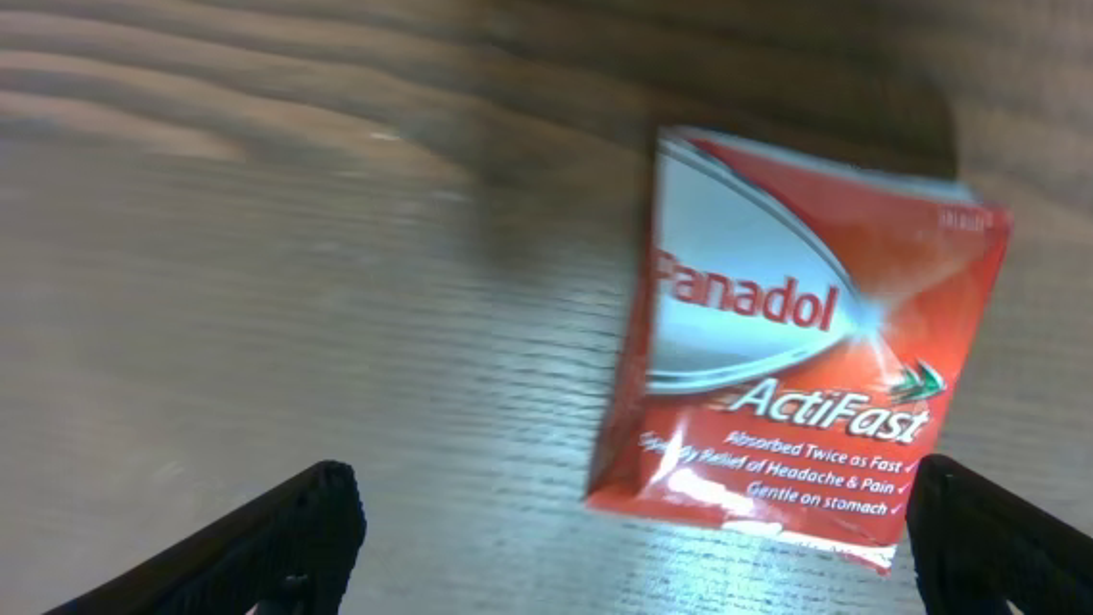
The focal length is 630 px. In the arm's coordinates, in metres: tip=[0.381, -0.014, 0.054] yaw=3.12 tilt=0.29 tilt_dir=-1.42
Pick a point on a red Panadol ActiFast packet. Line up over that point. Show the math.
Red Panadol ActiFast packet: pixel (807, 375)
Spot straight below the gripper: (625, 391)
Error right in the image ≈ 0.036 m
Error up in the image ≈ 0.008 m
Image right, in the arm's axes = (cos(yaw), sin(yaw)) = (cos(3.12), sin(3.12)) = (-1.000, 0.022)
Image up, in the arm's axes = (-sin(yaw), cos(yaw)) = (-0.022, -1.000)
Move = error right × image right + error up × image up = 0.036 × (-1.000, 0.022) + 0.008 × (-0.022, -1.000) = (-0.036, -0.007) m
Target = tip + move = (0.381, -0.014) + (-0.036, -0.007) = (0.345, -0.021) m
Distance to move = √((-0.036)² + (-0.007)²) = 0.037 m
Lined up before the move (within 0.02 m)? 0.037 ≥ 0.02, so no
